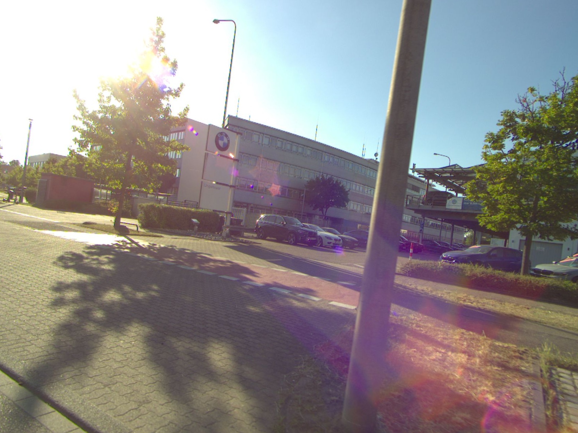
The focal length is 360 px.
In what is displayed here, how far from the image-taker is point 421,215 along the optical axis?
121ft

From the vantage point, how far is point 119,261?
344 inches

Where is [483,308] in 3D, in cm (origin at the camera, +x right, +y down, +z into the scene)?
(447, 204, 814)

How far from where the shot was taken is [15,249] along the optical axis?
8745 mm

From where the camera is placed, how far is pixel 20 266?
22.8ft

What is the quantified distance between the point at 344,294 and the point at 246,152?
4913 centimetres

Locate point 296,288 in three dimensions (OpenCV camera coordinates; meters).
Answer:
(0.16, 1.52, 7.73)

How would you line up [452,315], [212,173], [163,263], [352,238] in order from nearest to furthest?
1. [452,315]
2. [163,263]
3. [212,173]
4. [352,238]

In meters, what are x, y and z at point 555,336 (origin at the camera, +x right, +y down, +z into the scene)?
(4.78, 2.07, 6.32)

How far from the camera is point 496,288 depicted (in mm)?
11234

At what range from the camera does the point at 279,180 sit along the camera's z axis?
58095 mm

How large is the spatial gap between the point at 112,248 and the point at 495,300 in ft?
35.9

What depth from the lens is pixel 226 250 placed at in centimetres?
1405

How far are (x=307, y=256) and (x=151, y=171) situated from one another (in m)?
8.15

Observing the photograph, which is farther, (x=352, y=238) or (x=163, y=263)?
(x=352, y=238)

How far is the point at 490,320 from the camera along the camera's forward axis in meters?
6.98

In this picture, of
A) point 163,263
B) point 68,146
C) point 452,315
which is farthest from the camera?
point 68,146

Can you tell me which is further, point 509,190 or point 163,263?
point 509,190

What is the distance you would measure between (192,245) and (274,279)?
262 inches

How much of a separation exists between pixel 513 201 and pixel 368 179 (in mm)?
62262

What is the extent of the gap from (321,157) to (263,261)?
53136 millimetres

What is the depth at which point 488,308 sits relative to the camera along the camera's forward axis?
820 centimetres

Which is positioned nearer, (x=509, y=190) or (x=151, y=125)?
(x=509, y=190)
